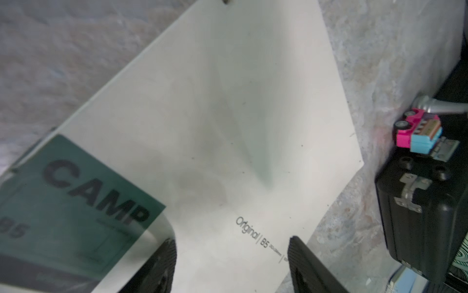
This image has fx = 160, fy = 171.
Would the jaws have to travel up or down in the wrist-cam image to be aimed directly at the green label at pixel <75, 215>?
up
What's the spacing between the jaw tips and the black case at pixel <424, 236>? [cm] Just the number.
26.1
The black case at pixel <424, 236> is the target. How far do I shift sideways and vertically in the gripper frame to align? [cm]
right by 23.5 and down by 9.0
